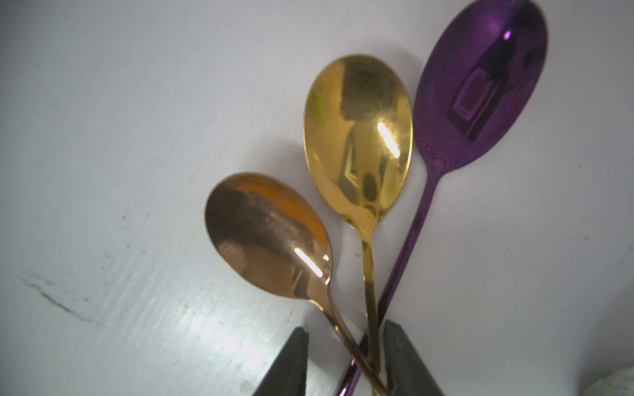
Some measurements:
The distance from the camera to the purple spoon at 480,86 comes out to 8.6 cm.
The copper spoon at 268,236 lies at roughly 8.1 cm from the camera.
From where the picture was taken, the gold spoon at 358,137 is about 8.4 cm away.
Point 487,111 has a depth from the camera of 8.7 cm.
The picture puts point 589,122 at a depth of 10.0 cm.
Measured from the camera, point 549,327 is 10.3 cm away.
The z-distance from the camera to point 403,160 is 8.5 cm.
